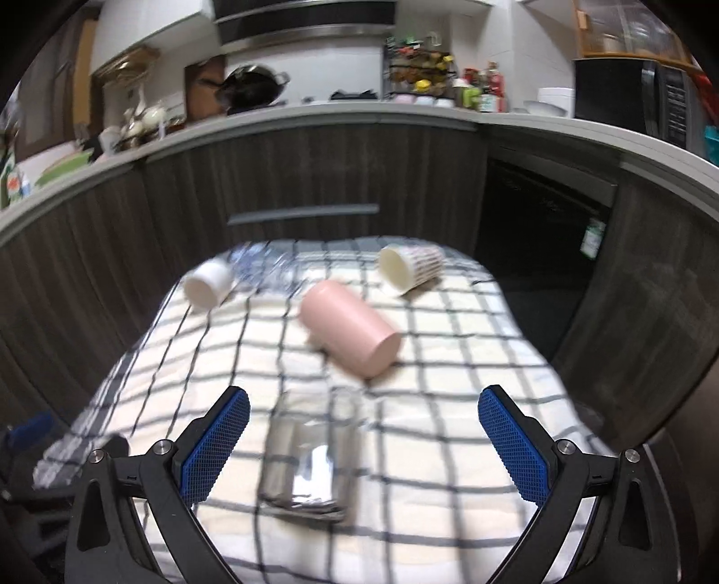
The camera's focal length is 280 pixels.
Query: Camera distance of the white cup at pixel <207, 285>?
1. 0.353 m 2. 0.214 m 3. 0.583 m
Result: 1
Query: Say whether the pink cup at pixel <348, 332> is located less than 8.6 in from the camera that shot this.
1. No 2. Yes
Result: 1
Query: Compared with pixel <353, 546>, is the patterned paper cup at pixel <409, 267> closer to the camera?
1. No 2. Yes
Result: 1
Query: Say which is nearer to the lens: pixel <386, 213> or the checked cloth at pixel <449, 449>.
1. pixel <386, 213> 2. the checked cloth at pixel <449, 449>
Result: 2
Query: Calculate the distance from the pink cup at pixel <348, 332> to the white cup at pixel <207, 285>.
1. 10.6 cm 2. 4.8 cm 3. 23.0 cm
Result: 3
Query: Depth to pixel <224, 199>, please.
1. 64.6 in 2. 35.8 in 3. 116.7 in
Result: 2
